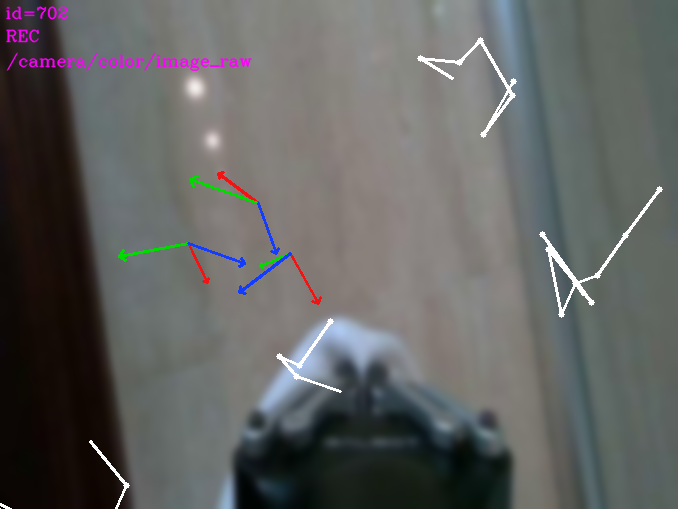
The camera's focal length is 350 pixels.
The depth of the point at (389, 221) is 20.0 inches.
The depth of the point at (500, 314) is 21.0 inches.
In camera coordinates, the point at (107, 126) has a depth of 17.1 inches.
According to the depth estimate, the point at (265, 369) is 18.1 inches from the camera.
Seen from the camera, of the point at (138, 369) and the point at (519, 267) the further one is the point at (519, 267).
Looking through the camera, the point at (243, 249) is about 18.2 inches away.
